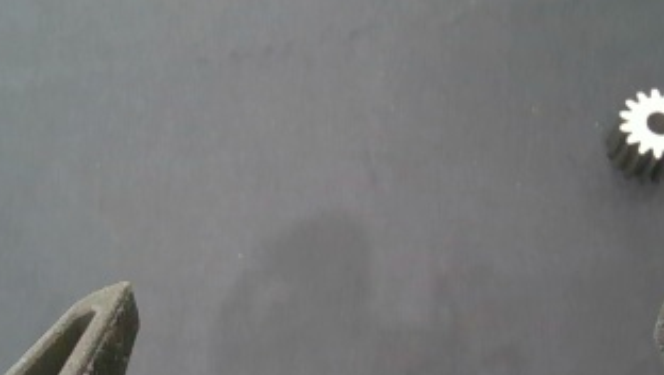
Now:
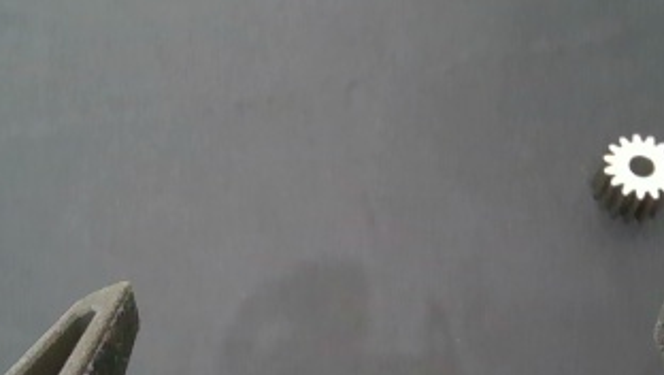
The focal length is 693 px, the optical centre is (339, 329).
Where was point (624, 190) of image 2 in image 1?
[640, 149]
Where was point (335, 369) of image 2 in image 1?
[334, 334]
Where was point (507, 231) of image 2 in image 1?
[516, 191]
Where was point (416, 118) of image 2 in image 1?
[421, 70]
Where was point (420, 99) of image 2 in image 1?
[426, 49]
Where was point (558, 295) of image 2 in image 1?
[568, 259]
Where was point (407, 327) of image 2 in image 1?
[409, 291]
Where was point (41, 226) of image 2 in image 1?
[27, 182]
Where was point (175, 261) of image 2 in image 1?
[168, 219]
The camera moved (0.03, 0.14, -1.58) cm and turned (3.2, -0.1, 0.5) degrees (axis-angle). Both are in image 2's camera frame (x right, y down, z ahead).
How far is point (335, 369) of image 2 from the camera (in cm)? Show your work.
Same point in image 1: (334, 334)
Lens distortion: small
With the camera's turn undone = (334, 334) rotated by (-3.2, 0.1, -0.5) degrees = (335, 373)
Shift in y = 373 - 369 = 4 px, too small to triangulate
Depth by eye: about 38.8 cm
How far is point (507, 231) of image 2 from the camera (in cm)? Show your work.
Same point in image 1: (516, 191)
Lens distortion: small
With the camera's turn undone = (516, 191) rotated by (-3.2, 0.1, -0.5) degrees = (515, 229)
Shift in x = 515 - 507 = 8 px, too small to triangulate
Depth by eye: about 41.2 cm
